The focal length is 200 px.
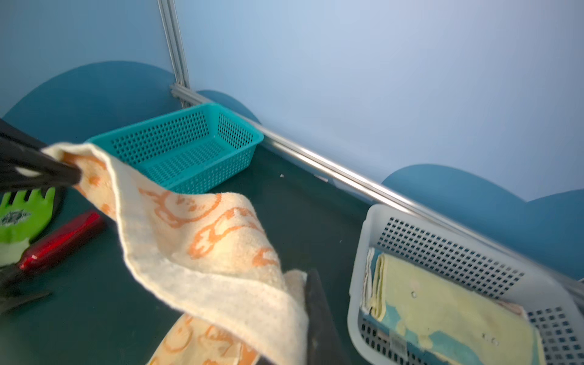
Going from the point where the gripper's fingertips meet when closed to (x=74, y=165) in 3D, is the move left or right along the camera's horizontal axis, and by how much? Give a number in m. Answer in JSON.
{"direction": "left", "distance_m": 0.157}

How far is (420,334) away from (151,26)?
971mm

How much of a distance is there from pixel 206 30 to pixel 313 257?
2.221ft

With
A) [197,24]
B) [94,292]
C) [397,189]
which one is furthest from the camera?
[197,24]

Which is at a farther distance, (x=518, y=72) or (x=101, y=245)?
(x=101, y=245)

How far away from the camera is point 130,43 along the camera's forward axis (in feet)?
1.994

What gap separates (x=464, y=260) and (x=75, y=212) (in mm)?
846

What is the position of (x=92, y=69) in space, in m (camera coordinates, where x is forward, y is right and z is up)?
(0.562, -0.552, 0.254)

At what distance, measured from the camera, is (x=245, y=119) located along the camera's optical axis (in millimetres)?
659

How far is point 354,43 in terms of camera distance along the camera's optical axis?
0.429 meters

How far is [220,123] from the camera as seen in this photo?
676 millimetres

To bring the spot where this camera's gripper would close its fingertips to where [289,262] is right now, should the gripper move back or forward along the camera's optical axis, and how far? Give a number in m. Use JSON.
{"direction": "forward", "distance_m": 0.342}

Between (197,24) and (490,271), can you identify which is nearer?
(490,271)

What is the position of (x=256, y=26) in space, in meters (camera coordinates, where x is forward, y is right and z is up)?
(0.529, -0.094, 0.344)

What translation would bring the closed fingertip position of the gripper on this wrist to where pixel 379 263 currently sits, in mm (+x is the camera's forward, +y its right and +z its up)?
(307, 171, -123)

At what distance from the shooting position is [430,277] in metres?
0.386

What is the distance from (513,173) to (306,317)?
52.7 cm

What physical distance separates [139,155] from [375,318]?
668mm

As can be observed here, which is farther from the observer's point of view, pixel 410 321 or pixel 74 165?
pixel 410 321

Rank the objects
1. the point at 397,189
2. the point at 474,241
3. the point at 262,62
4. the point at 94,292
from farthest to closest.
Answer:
1. the point at 262,62
2. the point at 397,189
3. the point at 474,241
4. the point at 94,292

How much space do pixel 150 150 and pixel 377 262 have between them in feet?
2.115

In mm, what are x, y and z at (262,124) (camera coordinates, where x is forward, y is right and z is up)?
(675, -99, 138)

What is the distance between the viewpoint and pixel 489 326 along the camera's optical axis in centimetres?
34.0

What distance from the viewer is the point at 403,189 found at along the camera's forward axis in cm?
51.7

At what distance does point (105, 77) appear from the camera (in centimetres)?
59.0

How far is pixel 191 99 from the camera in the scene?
0.744 metres

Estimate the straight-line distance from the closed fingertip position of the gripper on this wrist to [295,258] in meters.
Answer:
0.376
